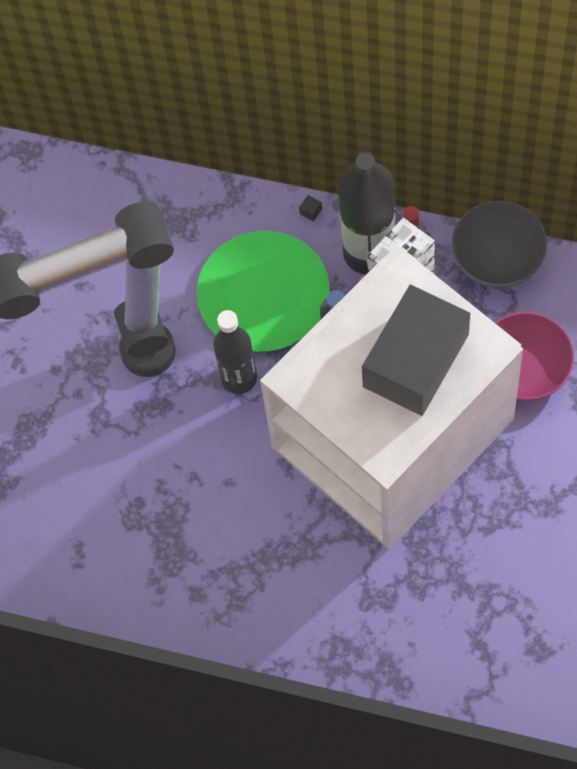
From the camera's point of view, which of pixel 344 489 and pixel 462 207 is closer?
pixel 344 489

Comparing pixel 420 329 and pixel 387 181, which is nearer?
pixel 420 329

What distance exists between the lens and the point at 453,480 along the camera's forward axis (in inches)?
125.25

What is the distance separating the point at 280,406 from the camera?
307.9cm

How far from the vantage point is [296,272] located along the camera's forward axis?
334.6 centimetres

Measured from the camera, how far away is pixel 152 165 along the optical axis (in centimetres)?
344.6

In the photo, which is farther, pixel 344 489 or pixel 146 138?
pixel 146 138

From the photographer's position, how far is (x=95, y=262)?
2932mm

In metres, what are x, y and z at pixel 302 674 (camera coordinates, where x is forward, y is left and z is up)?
(3.086, -0.021, -0.448)

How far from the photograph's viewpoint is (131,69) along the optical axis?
12.382ft

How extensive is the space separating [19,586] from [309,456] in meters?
0.505

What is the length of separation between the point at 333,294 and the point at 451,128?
0.640 m

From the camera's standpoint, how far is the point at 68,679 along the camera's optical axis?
3.148m

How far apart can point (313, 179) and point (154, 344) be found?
910 mm

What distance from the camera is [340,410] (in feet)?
9.658

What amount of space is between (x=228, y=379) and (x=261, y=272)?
0.744 feet

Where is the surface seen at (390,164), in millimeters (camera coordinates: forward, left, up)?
(3857, -196, 425)

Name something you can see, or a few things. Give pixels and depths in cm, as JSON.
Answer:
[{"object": "cylinder", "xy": [412, 215], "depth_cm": 334.1}, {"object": "bottle", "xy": [234, 355], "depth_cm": 313.7}]
